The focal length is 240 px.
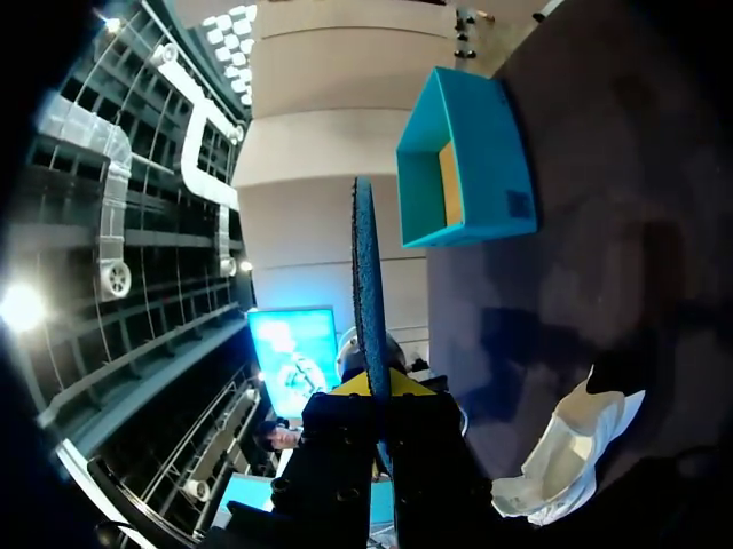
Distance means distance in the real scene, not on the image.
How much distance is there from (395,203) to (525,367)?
1.51 metres

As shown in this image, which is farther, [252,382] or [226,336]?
[252,382]

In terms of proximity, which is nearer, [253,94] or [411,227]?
[411,227]

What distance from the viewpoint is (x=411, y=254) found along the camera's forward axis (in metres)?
1.97

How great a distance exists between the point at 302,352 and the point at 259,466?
25.465ft

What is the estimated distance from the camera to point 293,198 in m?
1.53

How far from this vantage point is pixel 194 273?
4669mm

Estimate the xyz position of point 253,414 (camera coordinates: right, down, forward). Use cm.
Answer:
(-408.1, 422.7, 600.7)

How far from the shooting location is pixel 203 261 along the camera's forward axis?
501.1 centimetres

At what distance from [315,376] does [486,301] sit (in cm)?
160.7

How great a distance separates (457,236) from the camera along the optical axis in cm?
39.0

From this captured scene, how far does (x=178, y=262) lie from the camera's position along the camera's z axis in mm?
4022

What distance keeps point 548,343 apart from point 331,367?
1661 mm

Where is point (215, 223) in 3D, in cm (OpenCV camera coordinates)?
(-438.4, -152.8, 512.7)

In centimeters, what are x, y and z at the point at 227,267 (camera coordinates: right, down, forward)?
(-426.4, -39.8, 565.1)

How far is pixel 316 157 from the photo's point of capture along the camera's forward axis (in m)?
1.48

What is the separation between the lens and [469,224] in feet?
0.97

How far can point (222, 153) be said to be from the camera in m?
4.63

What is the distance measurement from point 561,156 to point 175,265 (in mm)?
6155

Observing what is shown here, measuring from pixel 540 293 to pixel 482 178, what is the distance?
0.20m

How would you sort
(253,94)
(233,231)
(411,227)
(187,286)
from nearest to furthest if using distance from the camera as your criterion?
(411,227)
(253,94)
(187,286)
(233,231)

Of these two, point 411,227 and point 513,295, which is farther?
point 411,227

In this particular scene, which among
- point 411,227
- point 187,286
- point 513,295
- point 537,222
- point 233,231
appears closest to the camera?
point 537,222
